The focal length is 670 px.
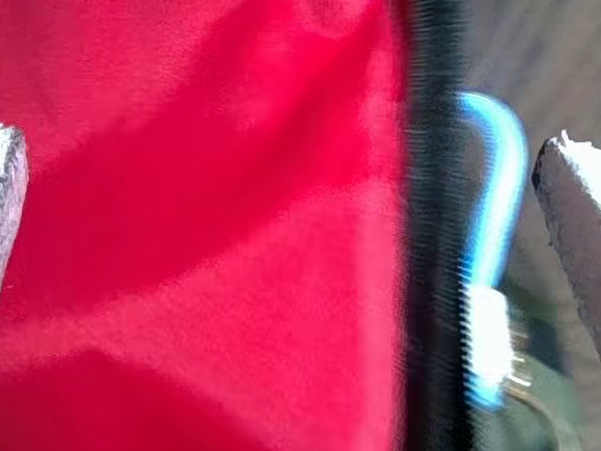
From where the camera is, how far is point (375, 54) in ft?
0.66

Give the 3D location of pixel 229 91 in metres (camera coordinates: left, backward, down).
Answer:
(0.023, -0.212, -0.043)

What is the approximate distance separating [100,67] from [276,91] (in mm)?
62

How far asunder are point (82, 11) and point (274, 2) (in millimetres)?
65

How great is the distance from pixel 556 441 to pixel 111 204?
0.23m

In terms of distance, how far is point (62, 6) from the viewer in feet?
0.70

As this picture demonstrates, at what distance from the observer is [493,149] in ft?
0.74

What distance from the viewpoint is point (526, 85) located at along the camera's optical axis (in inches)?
8.20

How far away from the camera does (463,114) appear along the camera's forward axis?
216 mm

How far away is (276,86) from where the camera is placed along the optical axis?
0.21 m

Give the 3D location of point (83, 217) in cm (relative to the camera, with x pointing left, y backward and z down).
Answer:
(7.7, -22.9, -0.3)

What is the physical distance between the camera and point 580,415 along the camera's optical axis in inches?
12.05

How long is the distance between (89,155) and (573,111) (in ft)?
0.51

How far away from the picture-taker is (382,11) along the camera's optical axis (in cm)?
19.9

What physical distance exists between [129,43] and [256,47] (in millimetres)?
43

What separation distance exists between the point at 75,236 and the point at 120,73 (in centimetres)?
5.9

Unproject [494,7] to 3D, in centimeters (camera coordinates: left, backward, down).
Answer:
(-5.4, -19.4, -6.2)

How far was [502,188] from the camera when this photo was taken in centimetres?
23.3
